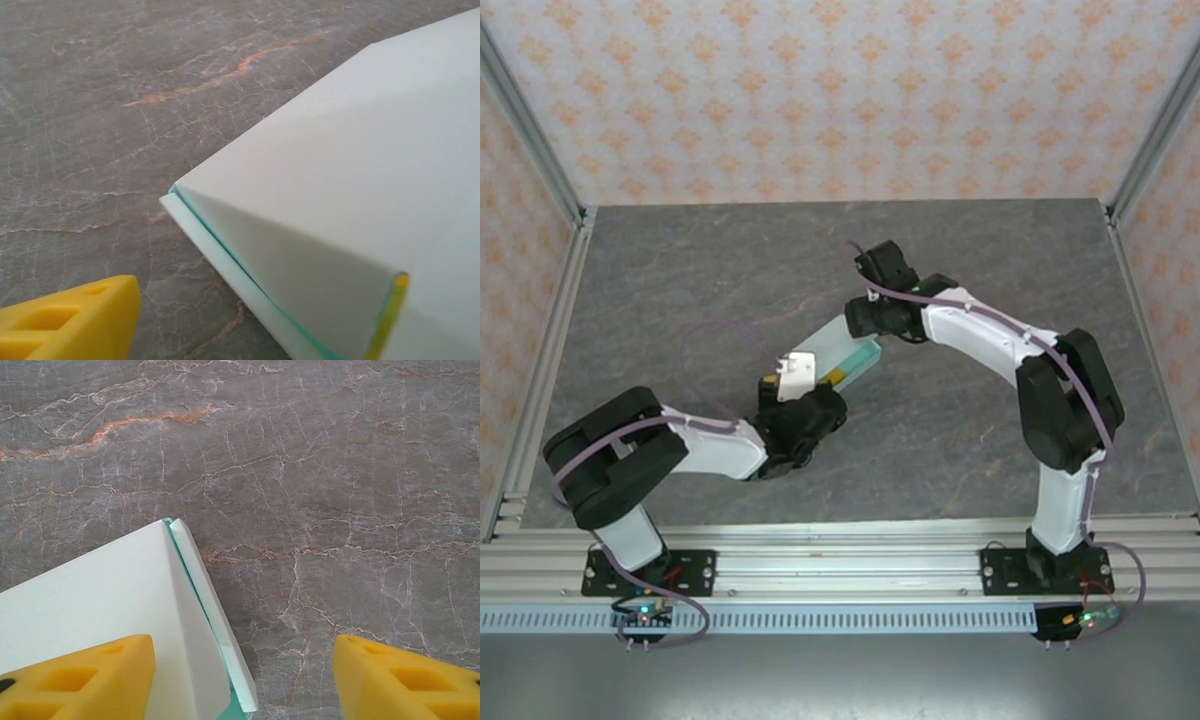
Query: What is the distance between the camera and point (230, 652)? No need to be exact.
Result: 135 millimeters
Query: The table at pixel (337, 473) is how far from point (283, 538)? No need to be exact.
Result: 56 millimeters
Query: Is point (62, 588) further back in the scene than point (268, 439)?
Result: No
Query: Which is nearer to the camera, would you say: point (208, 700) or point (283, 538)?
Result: Point (208, 700)
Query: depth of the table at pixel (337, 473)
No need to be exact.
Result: 191 millimeters
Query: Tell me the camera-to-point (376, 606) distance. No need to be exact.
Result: 178 millimeters
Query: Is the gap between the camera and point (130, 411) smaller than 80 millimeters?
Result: No
